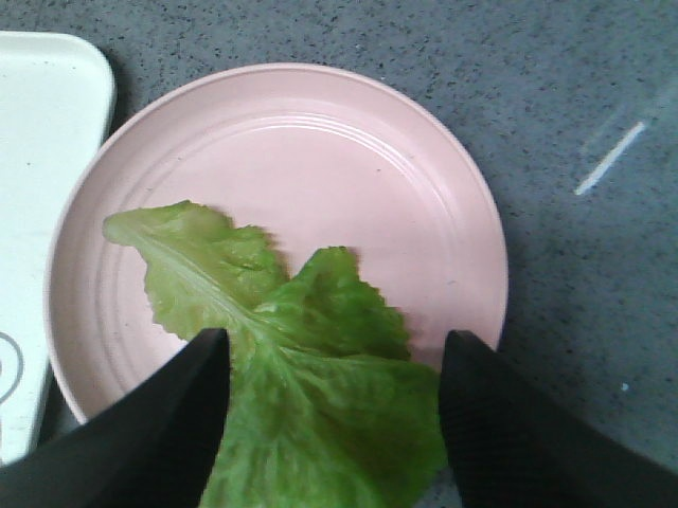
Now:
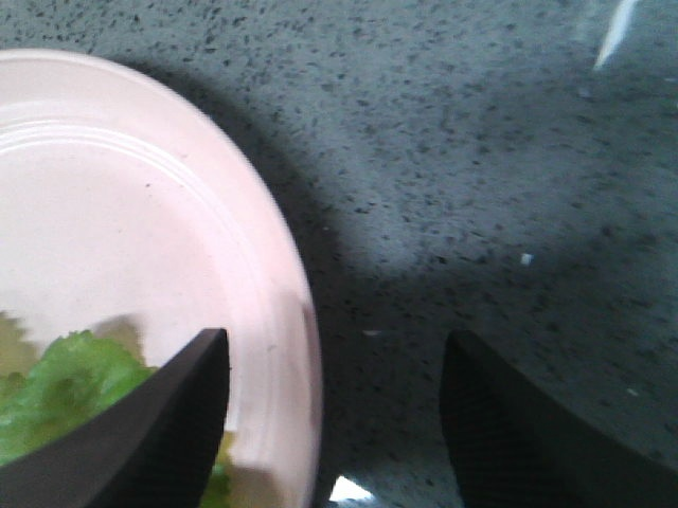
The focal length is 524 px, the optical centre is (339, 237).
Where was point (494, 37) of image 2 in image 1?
[606, 133]
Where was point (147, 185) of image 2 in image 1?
[378, 170]
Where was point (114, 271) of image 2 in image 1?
[346, 218]
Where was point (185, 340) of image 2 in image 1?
[390, 270]
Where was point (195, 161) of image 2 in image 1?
[424, 160]
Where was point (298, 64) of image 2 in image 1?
[485, 118]
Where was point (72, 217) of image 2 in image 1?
[322, 178]
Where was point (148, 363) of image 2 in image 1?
[361, 279]
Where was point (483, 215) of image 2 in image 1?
[588, 234]
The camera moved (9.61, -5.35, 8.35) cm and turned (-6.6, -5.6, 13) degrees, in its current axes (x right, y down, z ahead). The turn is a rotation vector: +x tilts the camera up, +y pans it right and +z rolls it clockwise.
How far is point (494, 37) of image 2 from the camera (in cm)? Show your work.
In image 1: (606, 133)
Lens distortion: small
With the camera's turn undone = (606, 133) rotated by (6.6, 5.6, -13) degrees = (645, -9)
Shift in x = 645 - 494 = 151 px
Pixels from centre = 645 - 339 = 306 px
Depth = (focal length * move right - pixels from centre * move ahead) / shift = (524 * 9.61 - 306 * 8.35) / 151 = (5035.64 - 2555.1) / 151 = 2480.54 / 151 = 16.4 cm
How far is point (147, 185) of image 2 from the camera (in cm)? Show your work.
In image 1: (378, 170)
Lens distortion: small
With the camera's turn undone = (378, 170) rotated by (6.6, 5.6, -13) degrees = (407, 94)
Shift in x = 407 - 147 = 260 px
Pixels from centre = 407 - 339 = 68 px
Depth = (focal length * move right - pixels from centre * move ahead) / shift = (524 * 9.61 - 68 * 8.35) / 260 = (5035.64 - 567.8) / 260 = 4467.84 / 260 = 17.2 cm
